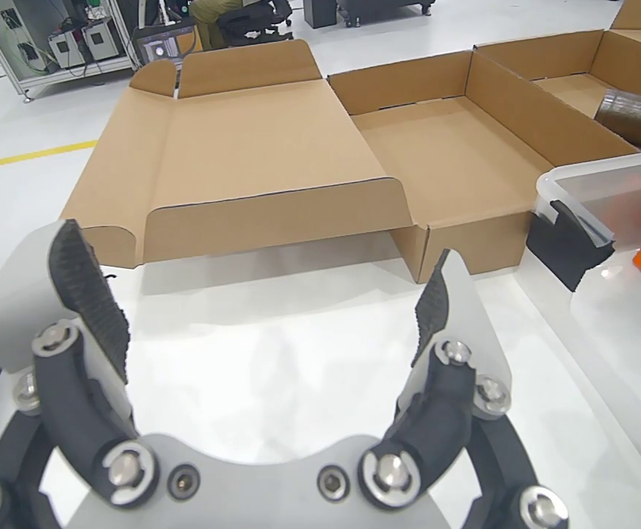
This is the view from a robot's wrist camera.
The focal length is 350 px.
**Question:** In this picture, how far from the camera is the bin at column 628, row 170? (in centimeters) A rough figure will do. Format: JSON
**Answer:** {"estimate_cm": 27}

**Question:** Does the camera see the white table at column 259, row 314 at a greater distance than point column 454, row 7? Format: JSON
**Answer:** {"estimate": false}

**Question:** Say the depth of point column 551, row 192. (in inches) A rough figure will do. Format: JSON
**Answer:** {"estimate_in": 10}

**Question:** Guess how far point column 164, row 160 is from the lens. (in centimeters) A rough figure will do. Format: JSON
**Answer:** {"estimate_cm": 34}

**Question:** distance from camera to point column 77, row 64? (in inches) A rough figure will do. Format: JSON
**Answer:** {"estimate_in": 99}

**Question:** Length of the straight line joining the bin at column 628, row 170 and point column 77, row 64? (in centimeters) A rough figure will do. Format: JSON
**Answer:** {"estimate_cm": 360}

